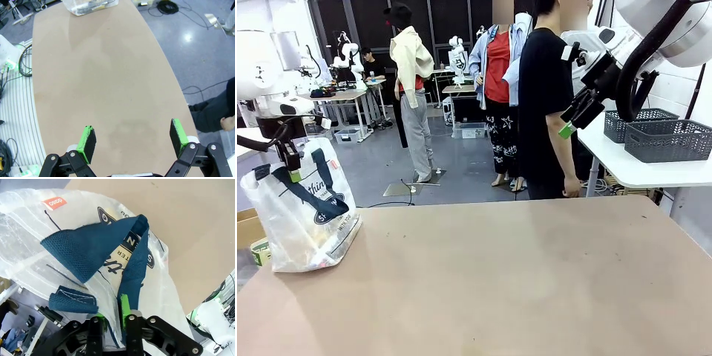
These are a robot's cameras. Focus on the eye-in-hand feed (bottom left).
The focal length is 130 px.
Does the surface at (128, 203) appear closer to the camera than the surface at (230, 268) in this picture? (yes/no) yes
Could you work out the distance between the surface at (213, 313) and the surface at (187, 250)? 430mm
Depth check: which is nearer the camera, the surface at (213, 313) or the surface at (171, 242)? the surface at (171, 242)
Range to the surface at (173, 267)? 384mm
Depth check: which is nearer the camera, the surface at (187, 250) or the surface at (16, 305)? the surface at (187, 250)
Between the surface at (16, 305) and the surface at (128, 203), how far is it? 2301mm
